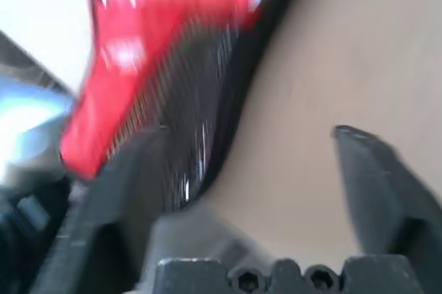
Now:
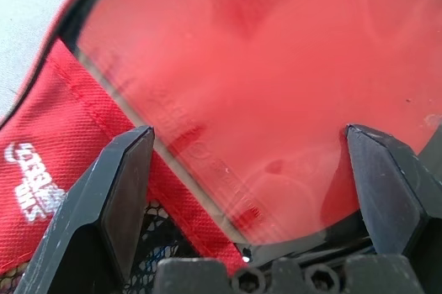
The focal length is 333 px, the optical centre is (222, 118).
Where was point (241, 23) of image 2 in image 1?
out of view
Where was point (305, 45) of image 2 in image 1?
out of view
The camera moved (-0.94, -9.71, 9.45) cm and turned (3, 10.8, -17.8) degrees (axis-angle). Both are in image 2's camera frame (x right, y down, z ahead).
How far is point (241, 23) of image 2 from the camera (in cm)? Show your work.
Same point in image 1: out of view, so can't triangulate
Estimated depth ~ 15.1 cm
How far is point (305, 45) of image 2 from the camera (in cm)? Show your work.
Same point in image 1: out of view, so can't triangulate
Estimated depth ~ 14.6 cm
